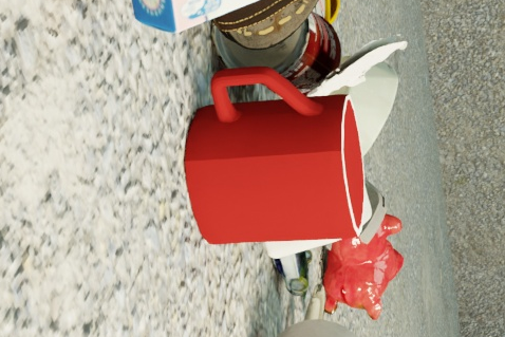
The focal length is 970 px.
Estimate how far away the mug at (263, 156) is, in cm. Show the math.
Edges: (183, 157), (363, 157)
True size ≈ 11.2 cm
Size in pixels = 363 - 183 = 180 px
Distance from the camera = focal length × true size / size in pixels = 970 × 11.2 / 180 = 60.4 cm
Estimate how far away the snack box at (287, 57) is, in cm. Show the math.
Edges: (219, 60), (341, 44)
True size ≈ 9.0 cm
Size in pixels = √((341 - 219)² + (60 - 44)²) = 123 px
Distance from the camera = focal length × true size / size in pixels = 970 × 9.0 / 123 = 71.0 cm
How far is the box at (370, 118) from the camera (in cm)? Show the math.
Edges: (404, 41), (271, 258)
True size ≈ 18.7 cm
Size in pixels = √((404 - 271)² + (258 - 41)²) = 255 px
Distance from the camera = focal length × true size / size in pixels = 970 × 18.7 / 255 = 71.1 cm
